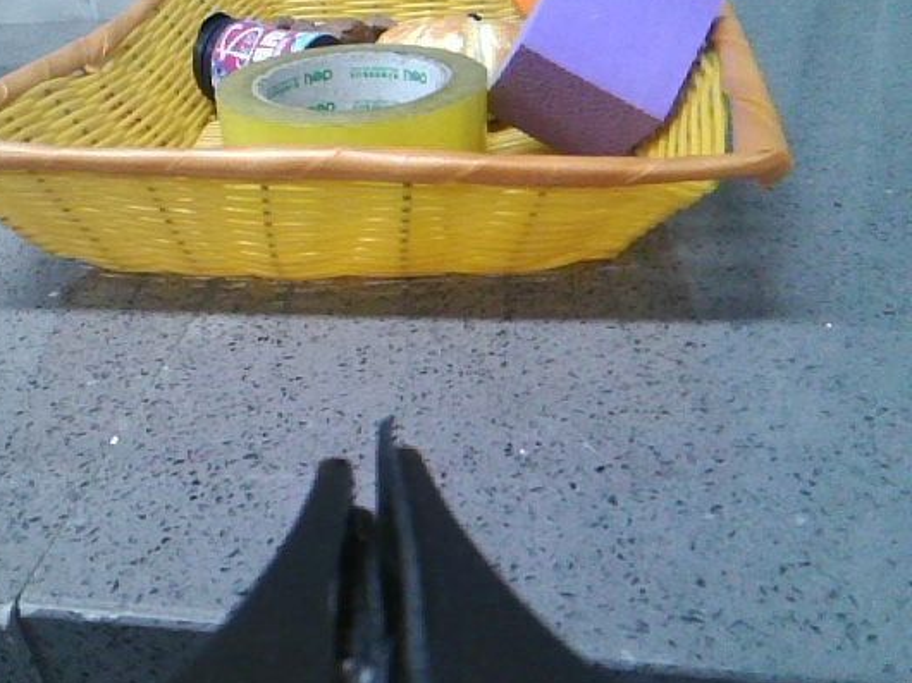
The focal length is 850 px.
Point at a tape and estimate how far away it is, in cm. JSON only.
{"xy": [351, 93], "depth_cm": 39.1}
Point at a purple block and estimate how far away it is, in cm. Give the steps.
Location: (592, 76)
Opposite edges: (532, 12), (679, 88)
Apparent size = √((679 - 532)² + (88 - 12)²) = 165 px
Real size ≈ 6.0 cm
Distance from the camera = focal length × real size / apparent size = 850 × 6.0 / 165 = 30.9 cm
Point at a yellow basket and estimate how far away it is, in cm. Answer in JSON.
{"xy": [179, 214], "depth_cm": 29.2}
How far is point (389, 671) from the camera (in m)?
0.099
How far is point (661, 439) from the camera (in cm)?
22.9
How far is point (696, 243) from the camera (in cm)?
32.0
